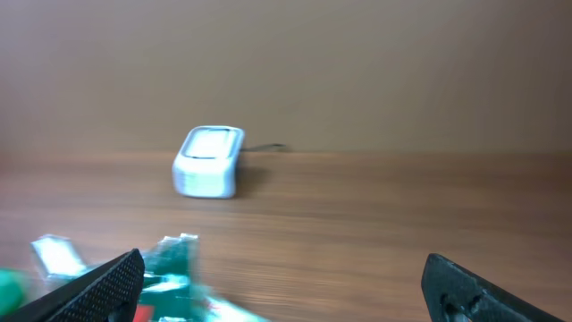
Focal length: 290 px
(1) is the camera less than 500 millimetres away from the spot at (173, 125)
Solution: no
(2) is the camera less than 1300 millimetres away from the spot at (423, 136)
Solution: yes
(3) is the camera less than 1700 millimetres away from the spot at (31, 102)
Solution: yes
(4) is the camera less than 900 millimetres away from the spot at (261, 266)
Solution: yes
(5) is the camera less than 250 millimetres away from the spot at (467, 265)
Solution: no
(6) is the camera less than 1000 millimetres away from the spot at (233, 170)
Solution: yes
